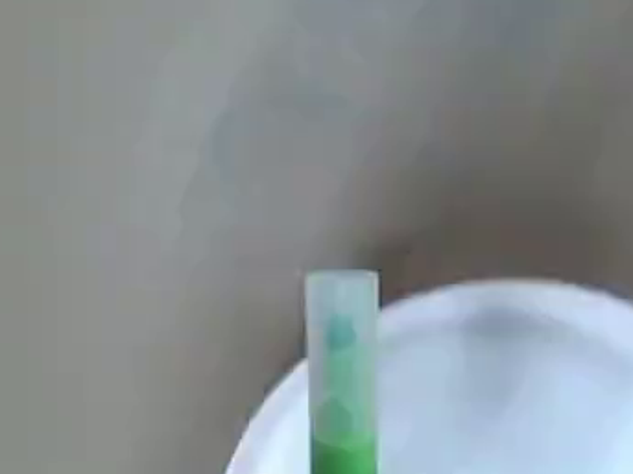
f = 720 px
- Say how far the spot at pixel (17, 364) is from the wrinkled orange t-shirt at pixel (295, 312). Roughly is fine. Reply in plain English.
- I'd need a view that shows the wrinkled orange t-shirt, and this one doesn't.
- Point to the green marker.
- (338, 404)
